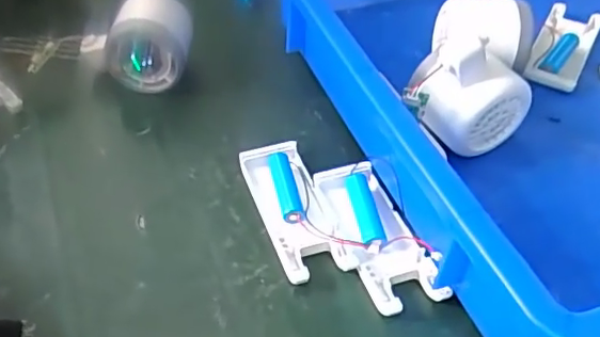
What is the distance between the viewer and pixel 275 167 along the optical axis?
15.30 inches

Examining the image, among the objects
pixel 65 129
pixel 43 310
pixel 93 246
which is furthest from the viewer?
pixel 65 129

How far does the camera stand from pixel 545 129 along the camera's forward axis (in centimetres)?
41.8

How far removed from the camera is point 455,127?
0.370 meters

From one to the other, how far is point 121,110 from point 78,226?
0.359 ft

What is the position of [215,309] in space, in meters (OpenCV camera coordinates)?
(-0.047, 0.078, 0.320)

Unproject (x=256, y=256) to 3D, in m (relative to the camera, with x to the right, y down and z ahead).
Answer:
(-0.026, 0.052, 0.347)

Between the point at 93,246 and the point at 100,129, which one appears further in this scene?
the point at 100,129

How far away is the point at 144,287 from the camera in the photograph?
0.329 m

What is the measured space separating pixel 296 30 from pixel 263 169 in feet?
0.356

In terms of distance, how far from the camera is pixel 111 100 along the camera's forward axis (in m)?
0.439

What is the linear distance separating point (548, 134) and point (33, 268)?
1.111 ft

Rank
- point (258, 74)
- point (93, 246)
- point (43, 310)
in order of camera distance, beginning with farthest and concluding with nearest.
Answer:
point (258, 74), point (93, 246), point (43, 310)

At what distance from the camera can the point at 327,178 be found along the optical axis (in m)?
0.379

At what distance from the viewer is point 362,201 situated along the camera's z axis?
1.261 feet

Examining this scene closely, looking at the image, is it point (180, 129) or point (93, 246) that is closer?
point (93, 246)

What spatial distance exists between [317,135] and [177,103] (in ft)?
0.349

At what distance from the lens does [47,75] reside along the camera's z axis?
45.5 cm

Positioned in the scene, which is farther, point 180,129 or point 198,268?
point 180,129

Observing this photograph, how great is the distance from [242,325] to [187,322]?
0.030 metres

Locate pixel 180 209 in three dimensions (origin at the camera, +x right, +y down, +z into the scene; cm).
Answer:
(-7.5, 2.6, 36.8)

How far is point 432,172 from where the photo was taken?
11.50 inches

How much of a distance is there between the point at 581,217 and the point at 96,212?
0.957 feet
